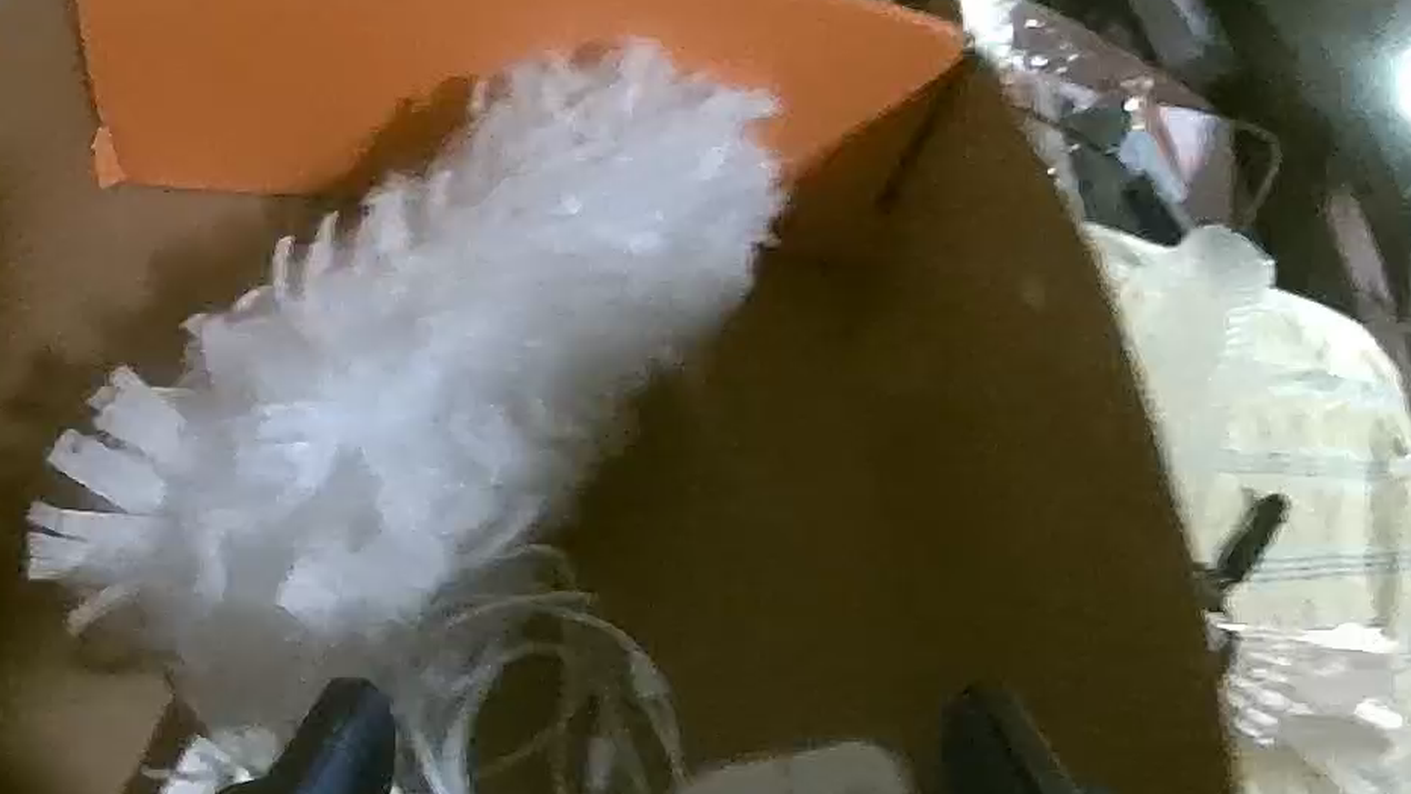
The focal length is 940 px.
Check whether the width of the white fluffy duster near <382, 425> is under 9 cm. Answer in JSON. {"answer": true}
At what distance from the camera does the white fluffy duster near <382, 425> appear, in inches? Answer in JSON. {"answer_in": 6.1}
